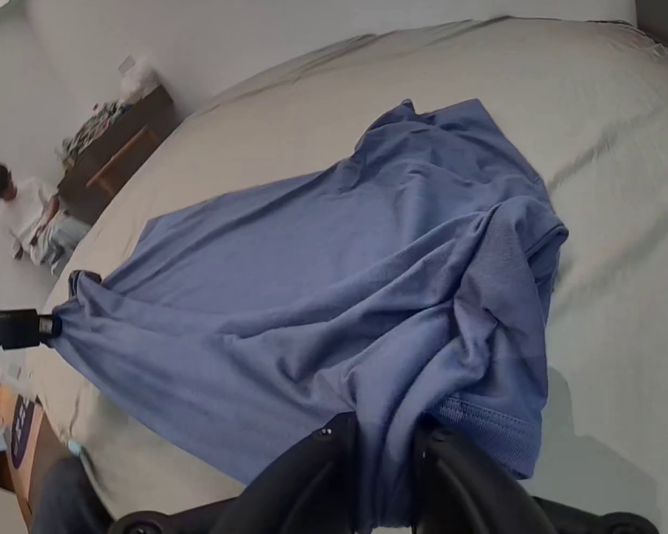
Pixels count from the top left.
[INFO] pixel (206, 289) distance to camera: 30.4 cm
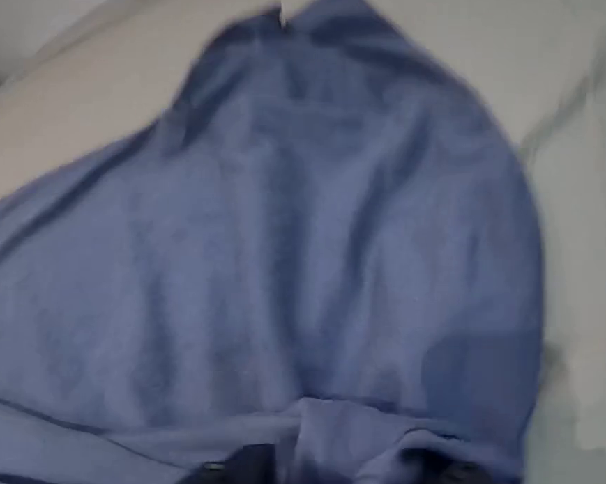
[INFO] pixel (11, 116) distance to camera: 66.3 cm
